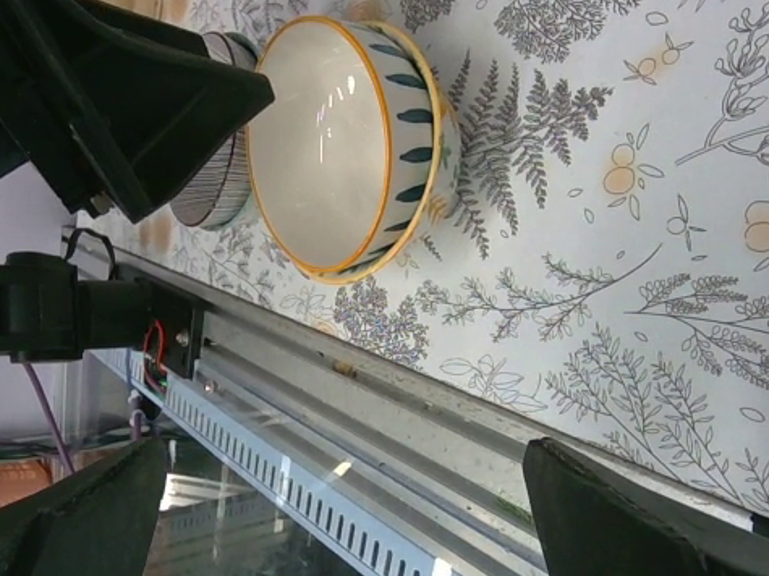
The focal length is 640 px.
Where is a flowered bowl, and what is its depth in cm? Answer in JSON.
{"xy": [339, 151], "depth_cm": 31.5}
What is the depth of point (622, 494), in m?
0.096
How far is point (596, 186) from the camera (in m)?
0.261
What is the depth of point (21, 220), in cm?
79.2
